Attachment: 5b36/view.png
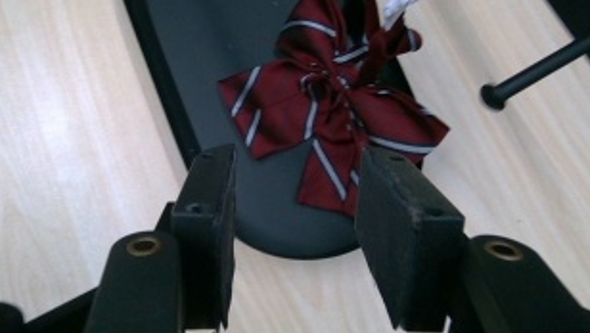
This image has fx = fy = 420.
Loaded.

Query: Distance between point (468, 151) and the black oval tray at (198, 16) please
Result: about 22.1 centimetres
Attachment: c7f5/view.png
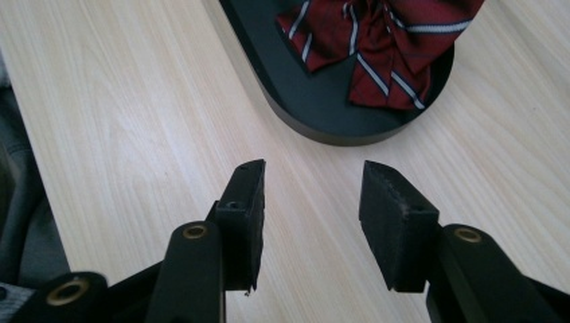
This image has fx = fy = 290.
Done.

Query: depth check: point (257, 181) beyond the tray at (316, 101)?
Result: no
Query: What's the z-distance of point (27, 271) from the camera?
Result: about 30.3 centimetres
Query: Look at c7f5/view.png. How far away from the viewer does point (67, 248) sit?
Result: about 22.6 centimetres
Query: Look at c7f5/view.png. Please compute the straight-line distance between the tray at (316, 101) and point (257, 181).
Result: about 16.9 centimetres
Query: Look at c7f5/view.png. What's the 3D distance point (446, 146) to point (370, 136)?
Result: about 7.4 centimetres
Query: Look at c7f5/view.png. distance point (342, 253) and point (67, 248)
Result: about 21.2 centimetres
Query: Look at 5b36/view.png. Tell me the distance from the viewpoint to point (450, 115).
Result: about 31.3 centimetres
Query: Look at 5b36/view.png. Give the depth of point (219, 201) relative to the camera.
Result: about 7.5 centimetres
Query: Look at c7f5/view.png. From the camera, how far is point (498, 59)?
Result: about 25.0 centimetres
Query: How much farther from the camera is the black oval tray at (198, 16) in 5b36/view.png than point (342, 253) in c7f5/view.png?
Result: 8.2 centimetres
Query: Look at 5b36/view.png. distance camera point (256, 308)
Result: about 27.6 centimetres
